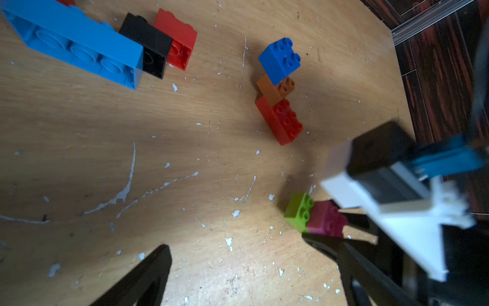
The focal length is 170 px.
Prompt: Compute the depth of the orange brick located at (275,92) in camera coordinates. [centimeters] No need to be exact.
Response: The depth is 19 cm.

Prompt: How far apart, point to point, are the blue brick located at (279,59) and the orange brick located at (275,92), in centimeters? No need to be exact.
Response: Roughly 3 cm in a straight line.

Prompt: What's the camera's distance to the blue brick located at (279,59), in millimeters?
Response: Approximately 171 mm.

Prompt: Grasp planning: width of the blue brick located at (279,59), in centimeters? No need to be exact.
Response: 4 cm, roughly.

